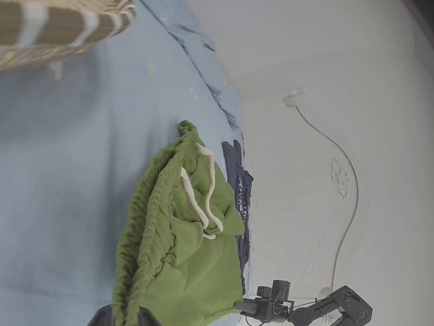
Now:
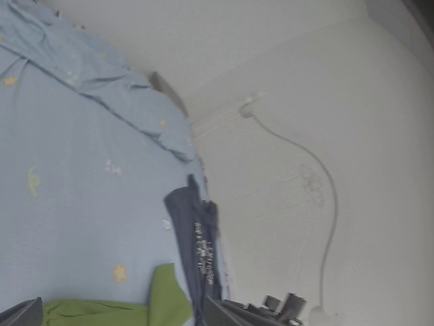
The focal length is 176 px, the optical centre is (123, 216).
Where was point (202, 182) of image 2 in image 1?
[242, 152]
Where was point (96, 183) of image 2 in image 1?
[185, 97]
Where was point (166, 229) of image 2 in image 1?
[223, 166]
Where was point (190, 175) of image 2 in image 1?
[235, 140]
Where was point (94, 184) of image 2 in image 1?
[184, 96]
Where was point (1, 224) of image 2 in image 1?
[133, 77]
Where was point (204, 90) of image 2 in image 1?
[252, 75]
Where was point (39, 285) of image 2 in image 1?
[156, 138]
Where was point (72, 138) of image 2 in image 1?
[169, 57]
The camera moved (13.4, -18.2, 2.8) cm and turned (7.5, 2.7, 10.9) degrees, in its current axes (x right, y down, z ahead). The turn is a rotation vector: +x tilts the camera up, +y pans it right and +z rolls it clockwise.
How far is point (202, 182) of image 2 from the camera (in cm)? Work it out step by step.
Match in image 1: (242, 152)
Lens distortion: too large to triangulate
Estimated depth ≈ 91.7 cm
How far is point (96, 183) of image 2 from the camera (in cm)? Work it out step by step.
Match in image 1: (185, 97)
Lens distortion: too large to triangulate
Estimated depth ≈ 36.1 cm
